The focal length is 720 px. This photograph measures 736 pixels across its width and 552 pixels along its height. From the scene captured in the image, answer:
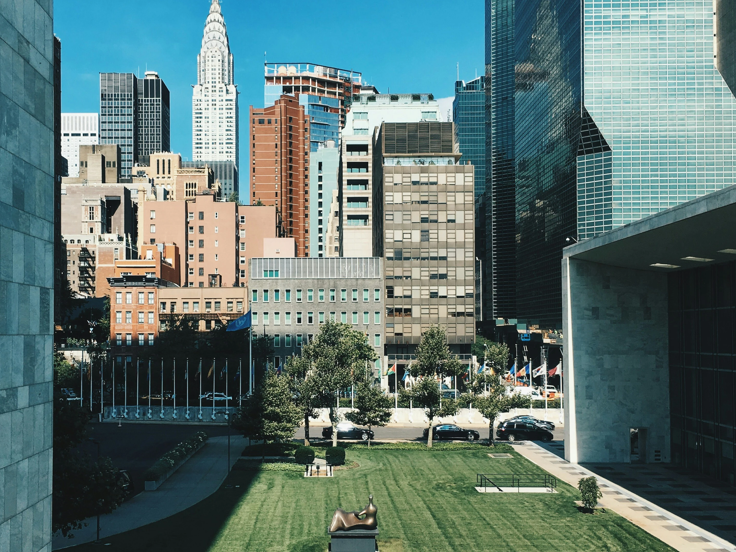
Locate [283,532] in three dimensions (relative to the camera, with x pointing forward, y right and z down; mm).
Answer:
(30495, -3696, 11183)

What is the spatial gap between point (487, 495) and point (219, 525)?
14403 mm

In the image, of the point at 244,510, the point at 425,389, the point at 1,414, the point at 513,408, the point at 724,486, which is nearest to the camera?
the point at 1,414

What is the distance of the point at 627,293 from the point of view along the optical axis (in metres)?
48.4

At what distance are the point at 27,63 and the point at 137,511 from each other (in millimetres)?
25167

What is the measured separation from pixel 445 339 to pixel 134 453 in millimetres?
26119

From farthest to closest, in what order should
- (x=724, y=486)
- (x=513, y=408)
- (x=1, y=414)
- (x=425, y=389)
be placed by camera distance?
1. (x=513, y=408)
2. (x=425, y=389)
3. (x=724, y=486)
4. (x=1, y=414)

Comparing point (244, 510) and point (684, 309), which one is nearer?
point (244, 510)

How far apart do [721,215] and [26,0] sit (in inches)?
1071

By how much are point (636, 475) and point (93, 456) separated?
35837mm

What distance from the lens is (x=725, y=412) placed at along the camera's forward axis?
41674 mm

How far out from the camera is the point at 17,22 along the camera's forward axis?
47.6ft

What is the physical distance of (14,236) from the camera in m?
14.1

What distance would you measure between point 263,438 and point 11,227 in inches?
1385

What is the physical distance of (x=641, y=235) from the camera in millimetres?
38179

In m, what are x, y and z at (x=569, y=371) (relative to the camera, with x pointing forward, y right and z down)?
(47.68, 13.10, 6.29)

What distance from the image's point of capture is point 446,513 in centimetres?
3390

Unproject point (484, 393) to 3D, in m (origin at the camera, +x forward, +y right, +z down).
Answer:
(79.31, 12.67, 12.93)

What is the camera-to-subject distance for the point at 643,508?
117ft

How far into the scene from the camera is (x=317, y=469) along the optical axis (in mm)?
43789

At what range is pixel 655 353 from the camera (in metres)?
48.2

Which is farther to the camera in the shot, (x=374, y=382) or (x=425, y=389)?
(x=374, y=382)
